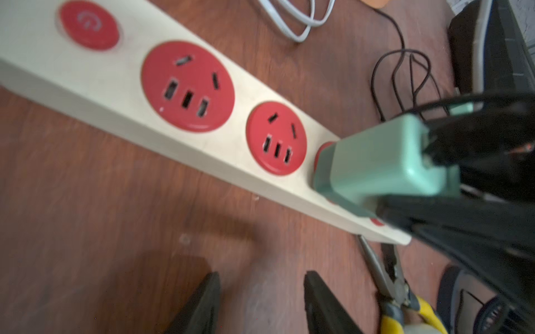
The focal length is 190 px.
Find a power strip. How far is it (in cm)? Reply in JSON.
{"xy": [86, 82], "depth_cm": 6.9}
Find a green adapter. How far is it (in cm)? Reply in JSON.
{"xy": [376, 164], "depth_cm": 8.3}
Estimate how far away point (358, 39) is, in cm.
19.7
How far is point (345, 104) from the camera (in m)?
0.168
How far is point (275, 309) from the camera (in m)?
0.104
